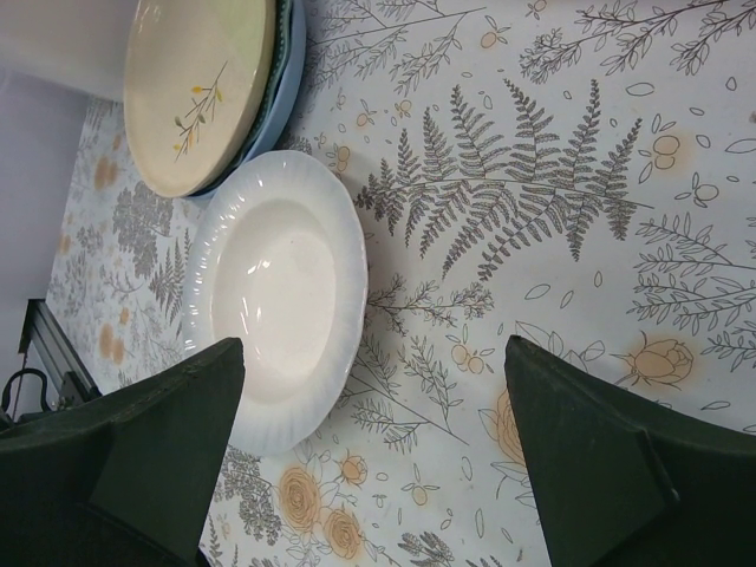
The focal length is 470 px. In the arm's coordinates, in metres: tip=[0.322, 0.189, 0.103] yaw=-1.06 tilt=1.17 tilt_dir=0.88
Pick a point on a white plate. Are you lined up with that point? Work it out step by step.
White plate: pixel (277, 271)
Where the gripper would land if lowered straight down: (500, 352)
Error right in the image ≈ -0.161 m
Error up in the image ≈ 0.058 m
Image right, in the arm's axes = (cos(yaw), sin(yaw)) = (cos(-1.06), sin(-1.06)) = (0.489, -0.872)
Image up, in the arm's axes = (-sin(yaw), cos(yaw)) = (0.872, 0.489)
Move = error right × image right + error up × image up = -0.161 × (0.489, -0.872) + 0.058 × (0.872, 0.489) = (-0.028, 0.169) m
Target = tip + move = (0.322, 0.189) + (-0.028, 0.169) = (0.294, 0.358) m
Distance to move = √((-0.028)² + 0.169²) = 0.171 m
Lined up (within 0.02 m)? 0.171 ≥ 0.02, so no
